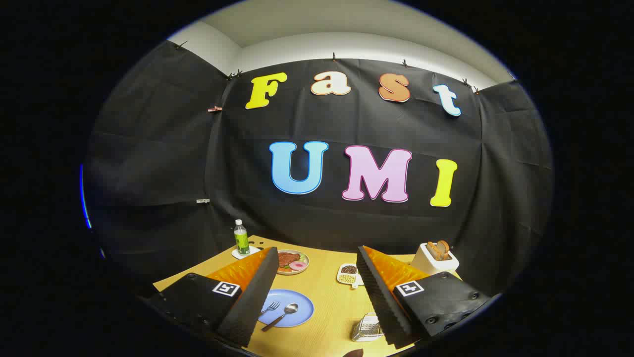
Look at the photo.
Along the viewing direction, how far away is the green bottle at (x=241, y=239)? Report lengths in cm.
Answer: 65 cm
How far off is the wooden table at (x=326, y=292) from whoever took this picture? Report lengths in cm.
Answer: 47 cm
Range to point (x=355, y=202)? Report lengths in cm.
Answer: 83 cm
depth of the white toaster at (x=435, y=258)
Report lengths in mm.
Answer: 405 mm
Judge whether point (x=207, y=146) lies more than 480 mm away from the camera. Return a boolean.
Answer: true
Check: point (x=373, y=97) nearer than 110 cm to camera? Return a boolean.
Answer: true
